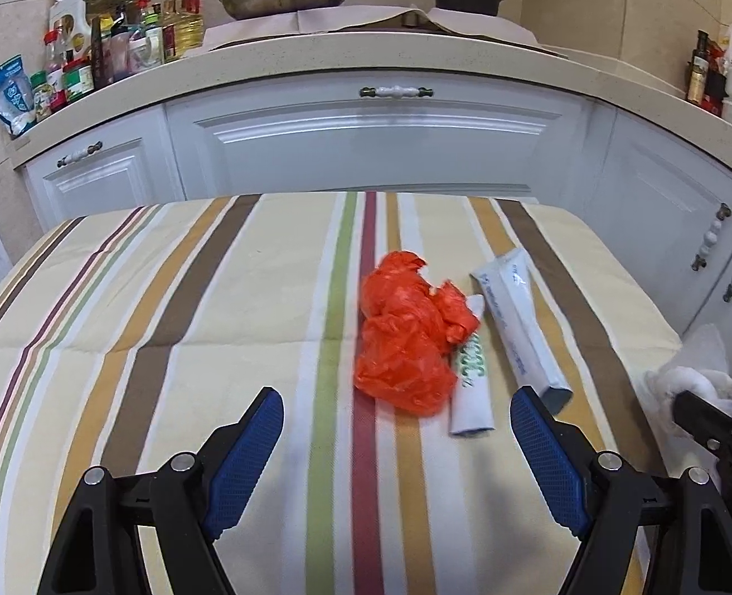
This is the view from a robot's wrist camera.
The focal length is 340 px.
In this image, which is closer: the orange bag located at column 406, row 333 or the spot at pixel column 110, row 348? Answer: Pretty sure it's the orange bag located at column 406, row 333.
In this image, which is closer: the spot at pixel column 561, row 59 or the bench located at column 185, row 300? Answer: Pretty sure it's the bench located at column 185, row 300.
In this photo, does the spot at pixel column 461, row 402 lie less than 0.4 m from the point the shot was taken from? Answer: yes
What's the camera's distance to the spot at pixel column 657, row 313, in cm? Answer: Its depth is about 20.5 cm.
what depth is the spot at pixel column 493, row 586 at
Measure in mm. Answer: 95 mm or so.
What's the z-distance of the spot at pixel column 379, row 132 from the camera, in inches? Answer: Maybe 20.8 in.
